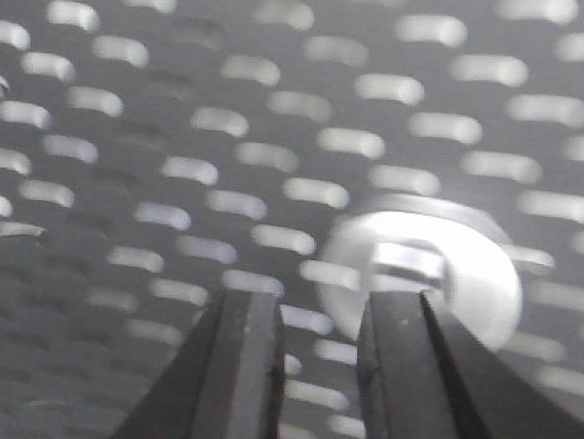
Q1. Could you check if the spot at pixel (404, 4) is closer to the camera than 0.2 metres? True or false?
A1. True.

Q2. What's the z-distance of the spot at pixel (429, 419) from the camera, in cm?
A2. It's 7.8 centimetres away.

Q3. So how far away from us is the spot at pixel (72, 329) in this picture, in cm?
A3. It's about 19.6 centimetres away.

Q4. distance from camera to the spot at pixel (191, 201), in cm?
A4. Its depth is about 16.6 centimetres.

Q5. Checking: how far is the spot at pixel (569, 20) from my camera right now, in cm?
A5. Roughly 12.3 centimetres.

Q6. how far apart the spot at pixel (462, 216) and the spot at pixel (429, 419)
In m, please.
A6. Estimated: 0.073 metres.

